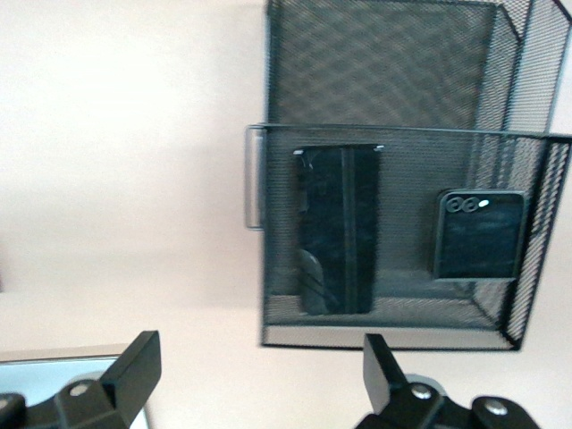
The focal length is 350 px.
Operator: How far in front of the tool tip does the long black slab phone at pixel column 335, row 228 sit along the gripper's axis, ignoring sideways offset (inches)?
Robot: 5.7in
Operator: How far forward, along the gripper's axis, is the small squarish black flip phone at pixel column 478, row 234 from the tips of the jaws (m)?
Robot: 0.147m
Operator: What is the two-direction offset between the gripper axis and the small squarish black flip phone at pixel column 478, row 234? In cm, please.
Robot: 18.3cm to the right, then 2.6cm up
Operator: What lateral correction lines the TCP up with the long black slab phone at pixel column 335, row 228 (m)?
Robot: 0.053m to the right
